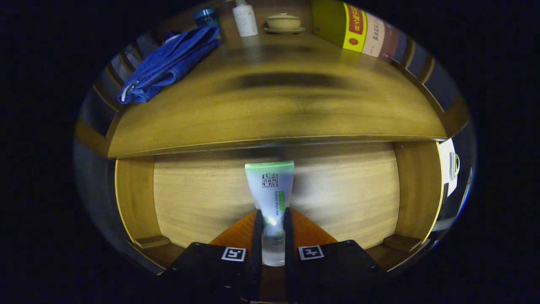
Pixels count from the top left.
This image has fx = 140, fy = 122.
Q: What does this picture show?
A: A fisheye view of a gripper holding a pale tube in front of an open wooden drawer or compartment, with a blue cloth, a bottle, a lidded pot and a yellow-and-red box on the surface above.
Q: How much farther into the scene does the spot at (162,173) lie than the spot at (175,118)?
A: 10.1 cm
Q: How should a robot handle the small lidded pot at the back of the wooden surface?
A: Grip it gently around the body and keep it upright so the lid doesn't fall off.
Q: depth of the spot at (194,189)
A: 19.0 cm
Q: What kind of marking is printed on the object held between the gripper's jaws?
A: A square QR code
Q: Is the distance from the camera to the green-and-white tube located at (270,198) smaller than the distance from the camera to the spot at (160,169)?
A: Yep
Q: Depth estimate for the spot at (287,68), please.
A: 10.6 cm
